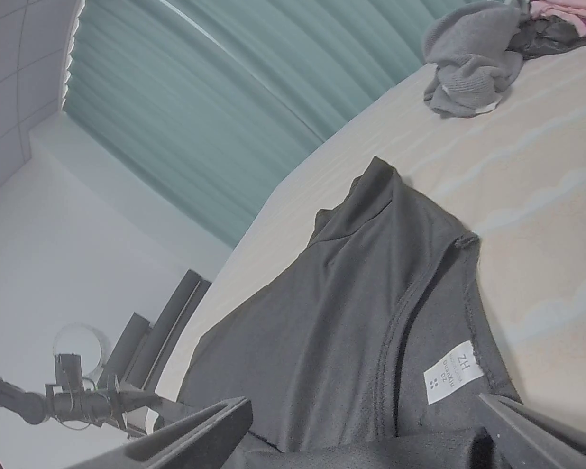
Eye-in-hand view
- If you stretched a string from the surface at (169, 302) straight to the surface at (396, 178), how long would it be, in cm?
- 237.6 centimetres
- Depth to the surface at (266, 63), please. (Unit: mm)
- 1447 millimetres
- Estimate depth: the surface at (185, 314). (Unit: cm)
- 216.8 centimetres
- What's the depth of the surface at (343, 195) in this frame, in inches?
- 16.2 inches
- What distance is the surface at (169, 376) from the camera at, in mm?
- 681 millimetres
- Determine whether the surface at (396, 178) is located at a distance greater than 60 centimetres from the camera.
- no
